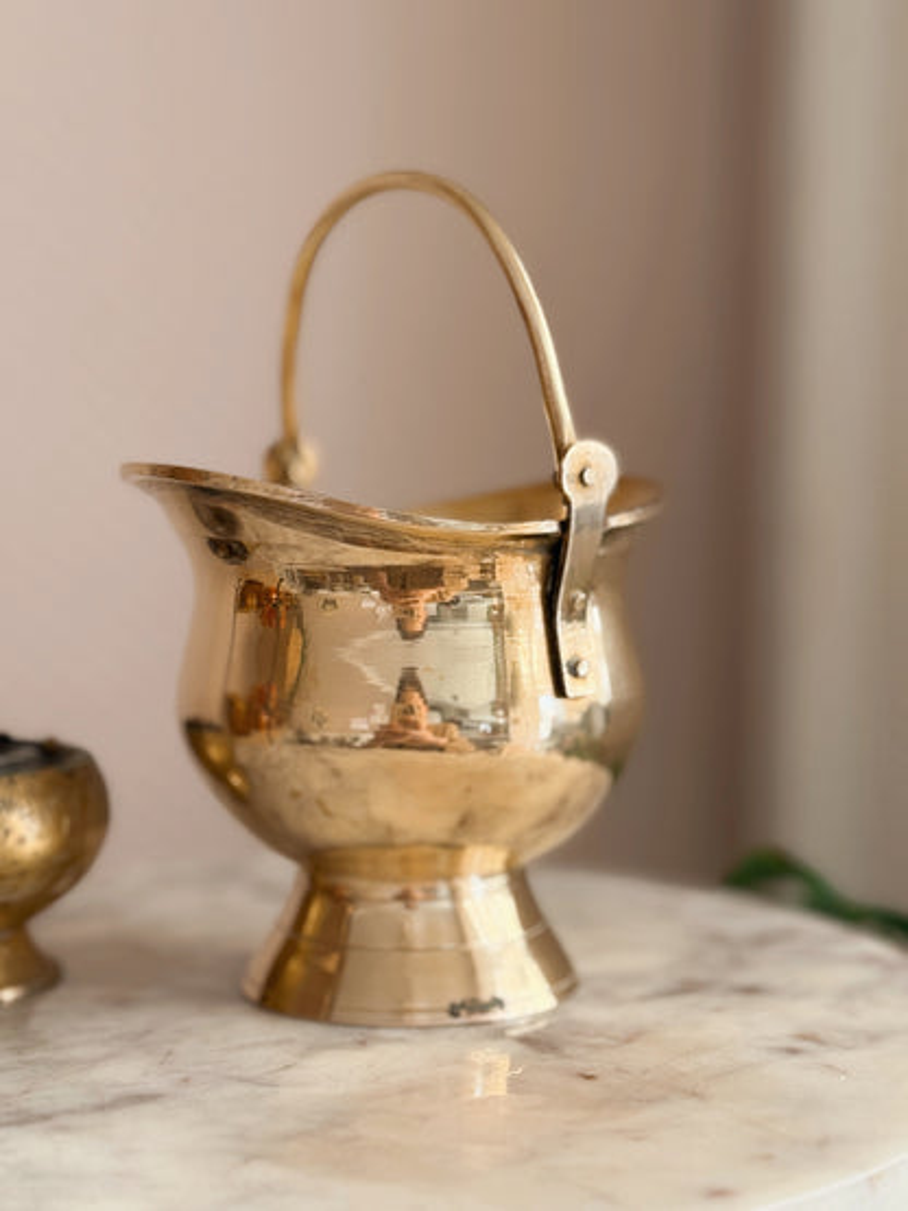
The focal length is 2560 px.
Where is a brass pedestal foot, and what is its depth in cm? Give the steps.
Pixel: (409, 943)
Endpoints: (269, 943), (566, 956)
Size in pixels = sqrt((566 - 269)**2 + (956 - 943)**2) = 297 px
Real size ~ 6.7 cm
Depth = focal length * real size / size in pixels = 2560 * 6.7 / 297 = 57.8 cm
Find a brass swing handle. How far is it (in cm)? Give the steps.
Pixel: (568, 452)
Endpoints: (341, 195), (590, 688)
Size in pixels = sqrt((590 - 341)**2 + (688 - 195)**2) = 552 px
Real size ~ 12.0 cm
Depth = focal length * real size / size in pixels = 2560 * 12.0 / 552 = 55.7 cm
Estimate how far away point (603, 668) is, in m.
0.57
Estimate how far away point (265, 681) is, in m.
0.56
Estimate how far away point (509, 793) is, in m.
0.56
